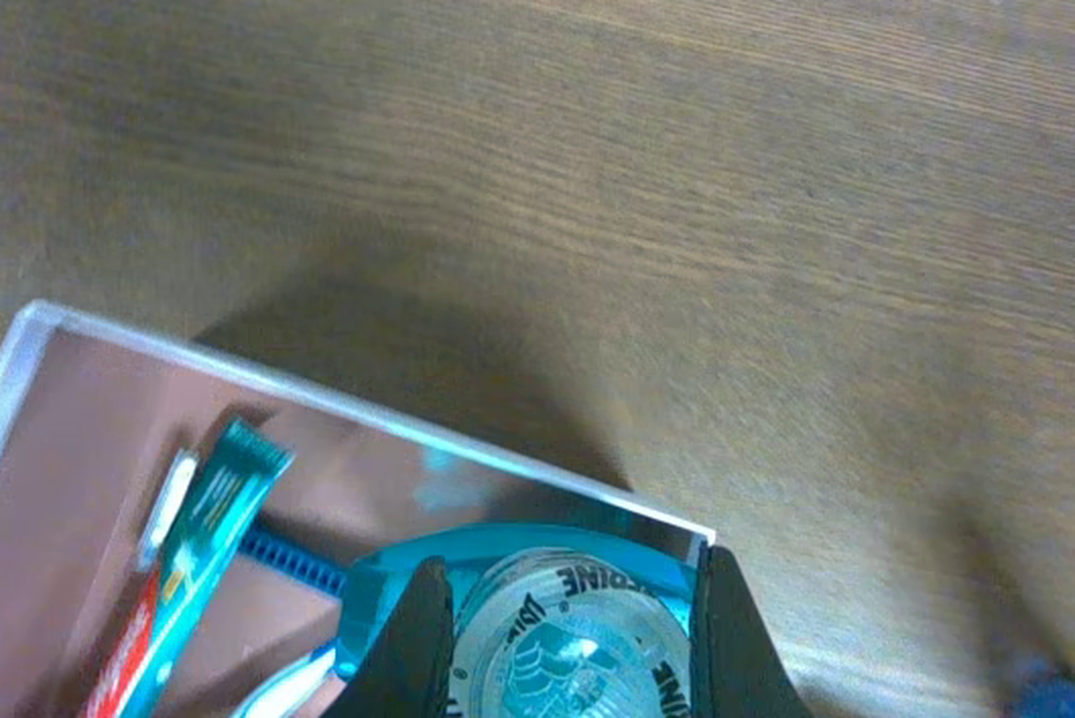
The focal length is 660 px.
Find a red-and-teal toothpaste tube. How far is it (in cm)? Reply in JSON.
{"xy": [246, 462], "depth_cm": 24.7}
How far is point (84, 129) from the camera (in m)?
0.267
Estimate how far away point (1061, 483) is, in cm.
28.4
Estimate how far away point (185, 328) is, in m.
0.262
